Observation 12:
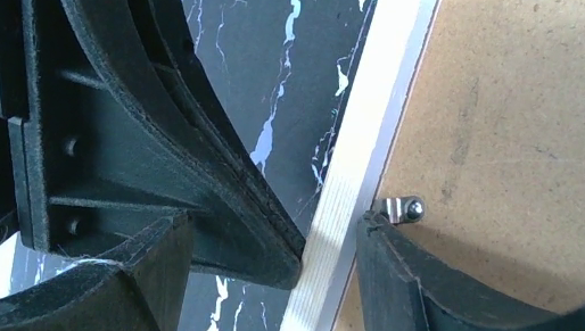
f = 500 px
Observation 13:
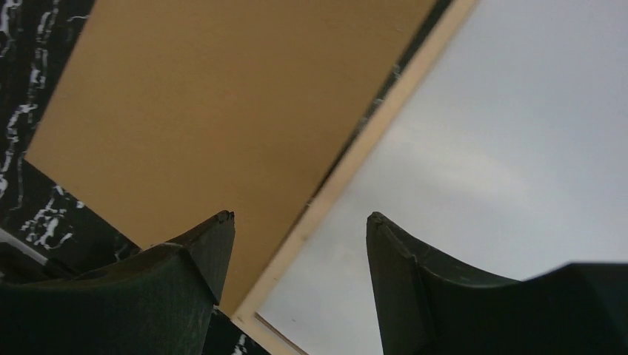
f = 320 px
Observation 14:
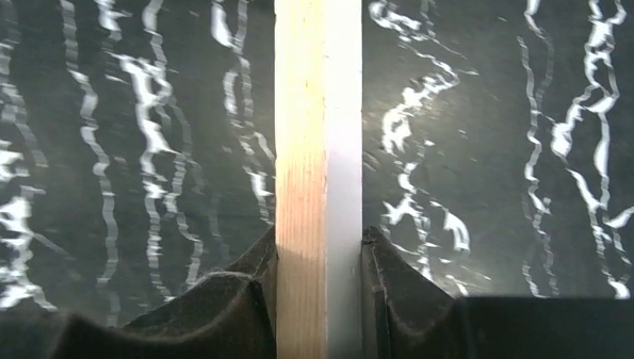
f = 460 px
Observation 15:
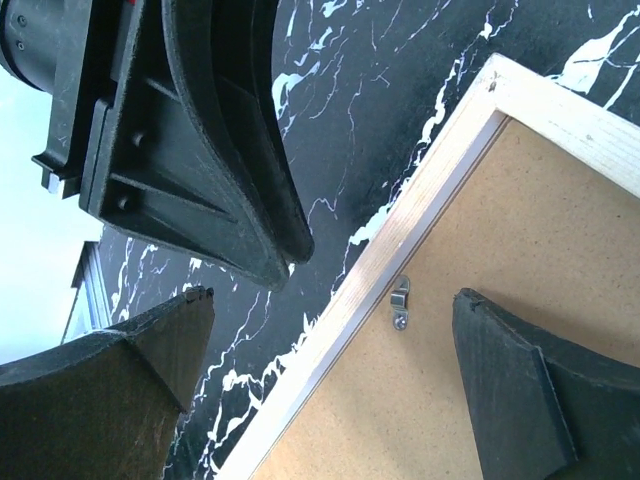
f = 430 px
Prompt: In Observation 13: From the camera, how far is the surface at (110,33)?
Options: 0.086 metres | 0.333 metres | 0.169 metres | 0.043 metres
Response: 0.333 metres

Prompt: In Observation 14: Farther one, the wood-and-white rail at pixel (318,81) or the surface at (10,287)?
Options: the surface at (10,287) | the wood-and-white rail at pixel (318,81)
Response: the surface at (10,287)

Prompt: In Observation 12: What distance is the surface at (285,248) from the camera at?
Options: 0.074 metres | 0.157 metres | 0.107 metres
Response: 0.157 metres

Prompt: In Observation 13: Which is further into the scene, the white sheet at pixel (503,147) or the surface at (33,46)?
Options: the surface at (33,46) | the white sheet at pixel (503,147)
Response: the surface at (33,46)

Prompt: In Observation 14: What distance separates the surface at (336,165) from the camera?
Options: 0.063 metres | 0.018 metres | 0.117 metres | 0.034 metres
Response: 0.117 metres

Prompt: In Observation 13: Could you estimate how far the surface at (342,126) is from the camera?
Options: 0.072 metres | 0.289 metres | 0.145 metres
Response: 0.289 metres

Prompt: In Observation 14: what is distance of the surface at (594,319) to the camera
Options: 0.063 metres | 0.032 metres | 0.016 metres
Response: 0.032 metres

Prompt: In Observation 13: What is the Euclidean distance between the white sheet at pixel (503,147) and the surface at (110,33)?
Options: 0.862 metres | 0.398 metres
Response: 0.398 metres

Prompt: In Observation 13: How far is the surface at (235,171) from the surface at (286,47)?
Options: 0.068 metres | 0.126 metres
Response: 0.126 metres

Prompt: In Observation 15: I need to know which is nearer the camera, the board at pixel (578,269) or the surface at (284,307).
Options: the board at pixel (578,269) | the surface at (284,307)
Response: the board at pixel (578,269)

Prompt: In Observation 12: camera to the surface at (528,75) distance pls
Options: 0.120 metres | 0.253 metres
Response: 0.120 metres

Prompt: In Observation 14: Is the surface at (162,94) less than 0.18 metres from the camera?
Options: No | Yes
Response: No

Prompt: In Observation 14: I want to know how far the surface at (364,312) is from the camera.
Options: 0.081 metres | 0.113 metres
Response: 0.113 metres

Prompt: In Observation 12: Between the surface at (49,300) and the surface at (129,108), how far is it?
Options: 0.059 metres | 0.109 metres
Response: 0.059 metres

